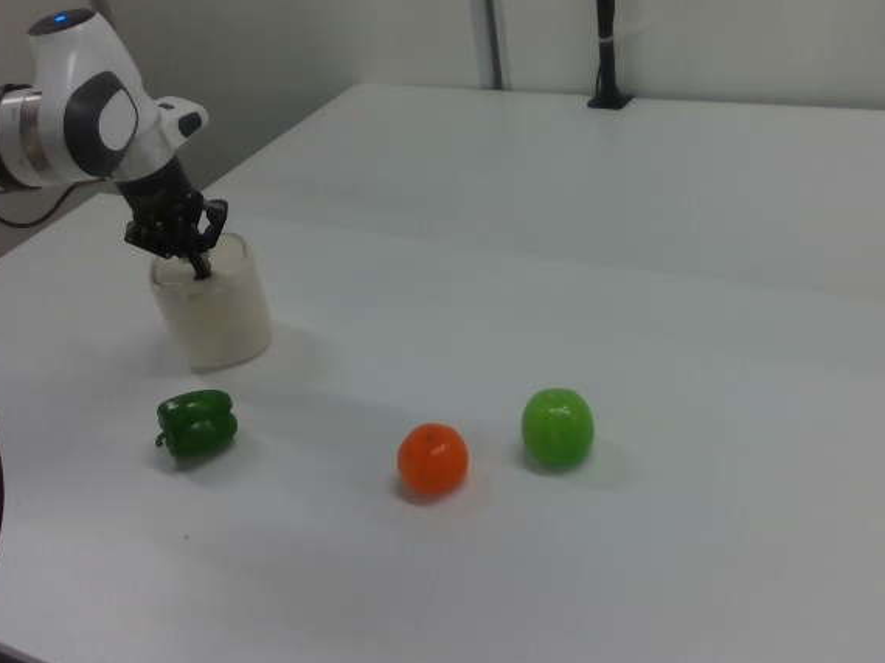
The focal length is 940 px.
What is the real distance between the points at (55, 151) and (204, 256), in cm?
29.8
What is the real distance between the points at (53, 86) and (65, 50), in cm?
4.1
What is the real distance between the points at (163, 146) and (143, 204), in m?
0.075
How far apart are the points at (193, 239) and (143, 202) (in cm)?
8.8
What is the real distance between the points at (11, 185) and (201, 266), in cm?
28.0
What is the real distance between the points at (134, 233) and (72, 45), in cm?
27.1
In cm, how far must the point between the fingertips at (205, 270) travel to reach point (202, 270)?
1.2
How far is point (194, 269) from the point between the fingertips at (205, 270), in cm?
2.0
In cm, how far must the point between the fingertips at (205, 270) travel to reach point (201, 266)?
2.1
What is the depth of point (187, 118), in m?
1.068
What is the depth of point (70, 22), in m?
0.937
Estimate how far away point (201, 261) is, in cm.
117.7
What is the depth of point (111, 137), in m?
0.926
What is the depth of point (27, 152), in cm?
90.4
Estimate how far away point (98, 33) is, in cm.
94.6
